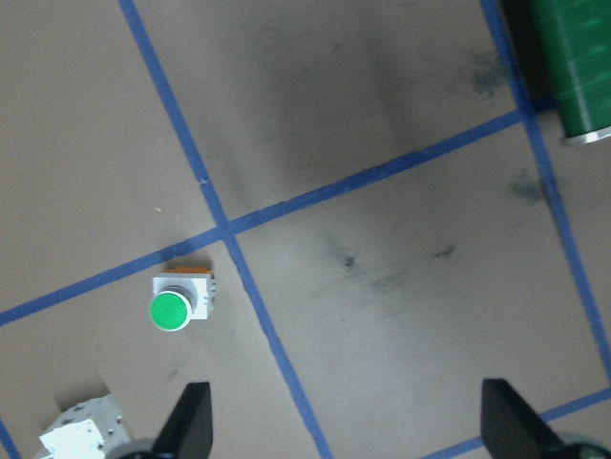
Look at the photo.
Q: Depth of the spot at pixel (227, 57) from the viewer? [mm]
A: 323 millimeters
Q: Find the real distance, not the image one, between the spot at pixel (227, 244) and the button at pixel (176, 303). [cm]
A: 6.1 centimeters
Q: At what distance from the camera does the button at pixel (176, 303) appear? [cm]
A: 30.7 centimeters
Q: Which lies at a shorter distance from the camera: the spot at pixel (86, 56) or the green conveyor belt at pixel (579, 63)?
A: the green conveyor belt at pixel (579, 63)
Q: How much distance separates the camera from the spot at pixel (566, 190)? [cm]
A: 33.8 centimeters
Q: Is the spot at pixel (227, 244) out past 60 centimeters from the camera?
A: no
